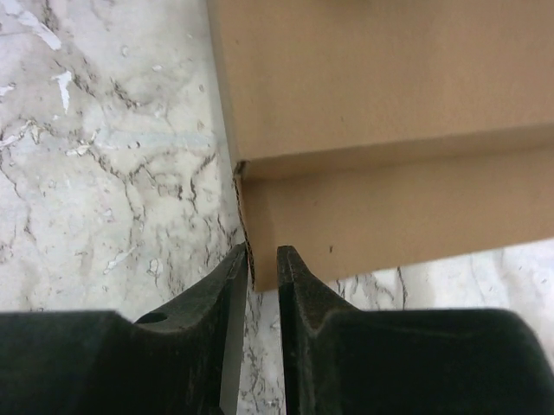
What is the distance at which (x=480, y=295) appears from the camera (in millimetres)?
195

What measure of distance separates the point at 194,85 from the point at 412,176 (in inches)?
4.92

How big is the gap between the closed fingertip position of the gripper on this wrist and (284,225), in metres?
0.028

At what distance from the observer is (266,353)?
17.6 cm

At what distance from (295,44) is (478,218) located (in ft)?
0.467

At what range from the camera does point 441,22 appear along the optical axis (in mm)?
122

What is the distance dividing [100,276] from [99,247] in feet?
0.045

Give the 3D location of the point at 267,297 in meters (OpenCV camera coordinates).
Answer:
(-0.006, 0.046, 0.177)

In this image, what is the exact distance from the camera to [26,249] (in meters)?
0.159

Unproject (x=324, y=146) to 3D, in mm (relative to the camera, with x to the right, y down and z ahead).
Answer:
(16, -21, 116)

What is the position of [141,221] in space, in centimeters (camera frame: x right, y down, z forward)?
(-6.7, 0.6, 16.7)

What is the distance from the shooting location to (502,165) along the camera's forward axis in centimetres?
18.9

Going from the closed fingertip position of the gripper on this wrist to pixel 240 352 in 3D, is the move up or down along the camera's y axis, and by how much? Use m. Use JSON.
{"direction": "down", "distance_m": 0.028}

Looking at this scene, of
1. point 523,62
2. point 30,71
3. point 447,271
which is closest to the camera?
point 523,62

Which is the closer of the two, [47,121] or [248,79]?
[248,79]

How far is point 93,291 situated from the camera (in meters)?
0.164

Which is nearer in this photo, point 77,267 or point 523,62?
point 523,62

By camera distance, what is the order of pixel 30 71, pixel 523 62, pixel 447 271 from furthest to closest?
pixel 447 271
pixel 30 71
pixel 523 62

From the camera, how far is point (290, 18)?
0.377 feet

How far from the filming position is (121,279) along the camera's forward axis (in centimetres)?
16.6

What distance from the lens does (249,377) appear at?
0.573ft

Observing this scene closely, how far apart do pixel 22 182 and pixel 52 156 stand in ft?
0.060

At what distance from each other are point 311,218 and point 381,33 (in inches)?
3.53

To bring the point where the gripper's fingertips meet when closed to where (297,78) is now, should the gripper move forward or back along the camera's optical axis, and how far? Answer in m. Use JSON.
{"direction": "back", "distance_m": 0.034}

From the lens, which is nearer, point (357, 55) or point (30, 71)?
point (357, 55)

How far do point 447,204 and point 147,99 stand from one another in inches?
6.59

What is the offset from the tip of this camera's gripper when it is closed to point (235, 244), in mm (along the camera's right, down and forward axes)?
(-15, 0, 25)
